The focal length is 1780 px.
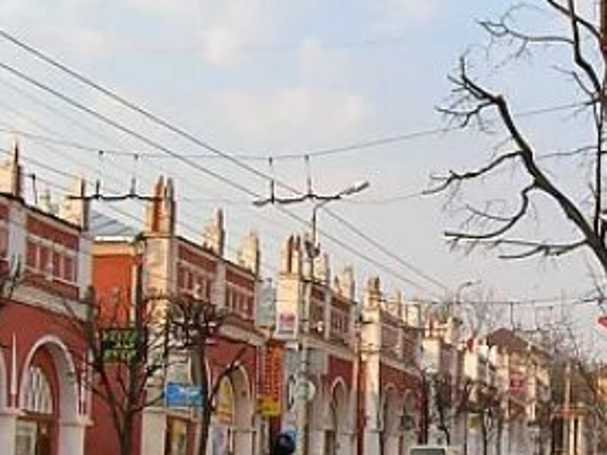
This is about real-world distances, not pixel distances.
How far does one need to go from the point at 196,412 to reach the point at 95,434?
19.6 ft

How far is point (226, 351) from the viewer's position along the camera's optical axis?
58.9 metres

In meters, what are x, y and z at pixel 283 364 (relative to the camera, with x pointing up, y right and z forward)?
(-4.90, -0.68, 64.14)

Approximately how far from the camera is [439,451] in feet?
200

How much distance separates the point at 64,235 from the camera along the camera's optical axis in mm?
46692

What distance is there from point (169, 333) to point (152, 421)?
23.3 feet

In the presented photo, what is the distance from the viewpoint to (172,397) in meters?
49.4

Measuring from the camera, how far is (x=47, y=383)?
4619cm

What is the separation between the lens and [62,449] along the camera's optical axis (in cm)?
4699

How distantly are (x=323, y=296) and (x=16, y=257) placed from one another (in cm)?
2679

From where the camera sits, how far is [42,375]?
1806 inches

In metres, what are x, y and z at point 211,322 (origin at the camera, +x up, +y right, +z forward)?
(-2.53, -2.43, 47.89)

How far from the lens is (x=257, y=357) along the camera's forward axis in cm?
6231

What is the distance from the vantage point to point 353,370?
7395 centimetres

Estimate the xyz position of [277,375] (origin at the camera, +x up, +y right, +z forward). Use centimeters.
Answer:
(-527, -91, 6392)

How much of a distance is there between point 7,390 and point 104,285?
475 inches
